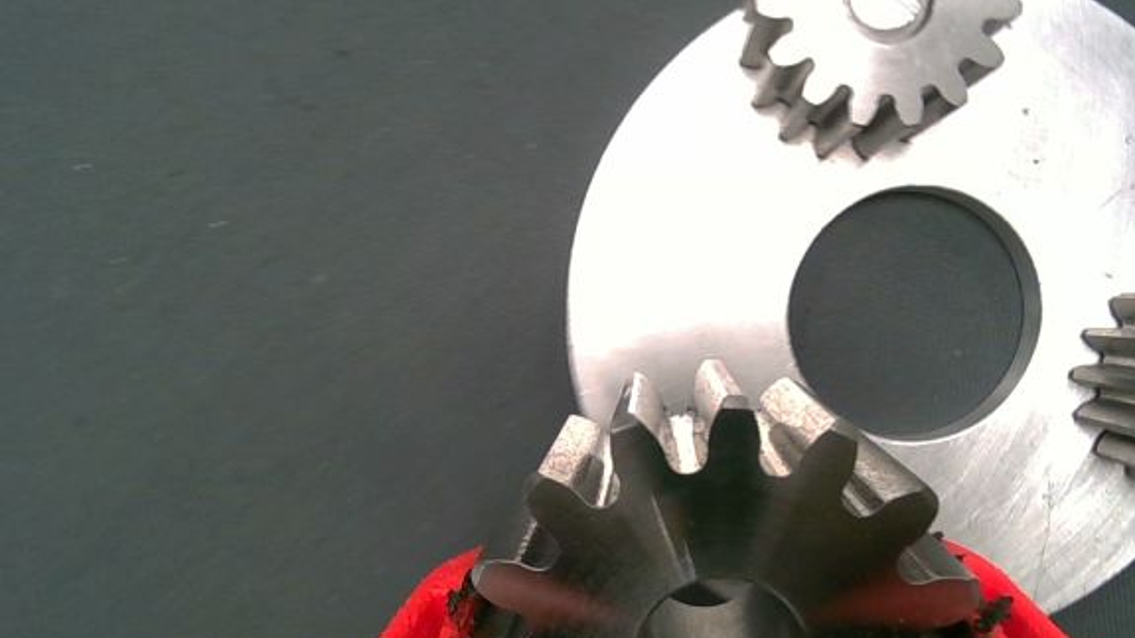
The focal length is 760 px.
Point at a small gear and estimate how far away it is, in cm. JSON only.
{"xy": [875, 12], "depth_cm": 12.2}
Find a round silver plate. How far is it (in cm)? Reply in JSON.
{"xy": [1094, 160], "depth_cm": 15.0}
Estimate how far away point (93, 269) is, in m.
0.158
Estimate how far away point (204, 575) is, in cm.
16.3
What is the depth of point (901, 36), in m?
0.123
